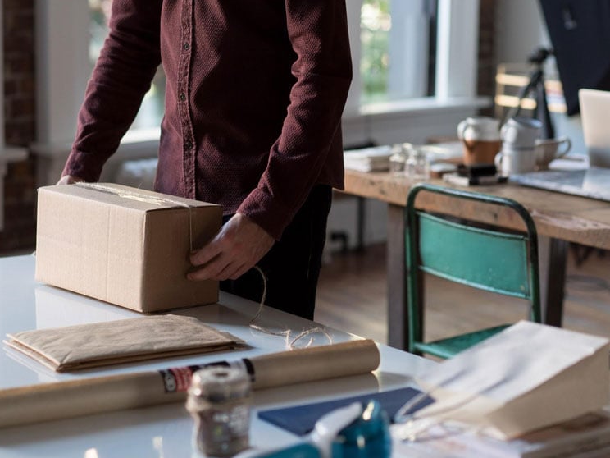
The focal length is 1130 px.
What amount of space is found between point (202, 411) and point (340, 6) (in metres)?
0.88

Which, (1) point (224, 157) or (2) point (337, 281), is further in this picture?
(2) point (337, 281)

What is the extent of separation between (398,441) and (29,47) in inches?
135

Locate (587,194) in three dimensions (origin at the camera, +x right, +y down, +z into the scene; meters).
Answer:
(0.72, -0.09, 2.88)

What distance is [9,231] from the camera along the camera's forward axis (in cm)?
441

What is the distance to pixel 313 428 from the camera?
1281 millimetres

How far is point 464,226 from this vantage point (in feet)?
8.54

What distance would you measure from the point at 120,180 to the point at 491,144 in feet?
5.91

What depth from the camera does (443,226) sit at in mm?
2671

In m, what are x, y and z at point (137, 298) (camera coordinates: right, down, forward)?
(-0.26, 0.11, 1.71)

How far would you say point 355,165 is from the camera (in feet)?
10.7

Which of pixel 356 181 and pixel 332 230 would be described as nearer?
pixel 356 181

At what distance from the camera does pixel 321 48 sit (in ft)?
5.93

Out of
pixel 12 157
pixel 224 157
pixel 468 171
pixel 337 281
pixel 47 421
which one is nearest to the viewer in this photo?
pixel 47 421

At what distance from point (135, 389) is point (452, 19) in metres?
4.84

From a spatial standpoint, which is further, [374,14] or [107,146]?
[374,14]

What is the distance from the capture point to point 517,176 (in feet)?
10.2

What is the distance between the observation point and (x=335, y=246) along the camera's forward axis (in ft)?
18.1

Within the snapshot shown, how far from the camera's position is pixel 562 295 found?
314 centimetres

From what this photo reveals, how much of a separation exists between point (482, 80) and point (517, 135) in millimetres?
3214

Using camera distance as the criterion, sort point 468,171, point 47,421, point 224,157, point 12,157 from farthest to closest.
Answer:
point 12,157
point 468,171
point 224,157
point 47,421

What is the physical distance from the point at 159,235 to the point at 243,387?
0.56 meters

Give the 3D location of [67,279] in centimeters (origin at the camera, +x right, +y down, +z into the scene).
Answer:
(-39, 8, 184)
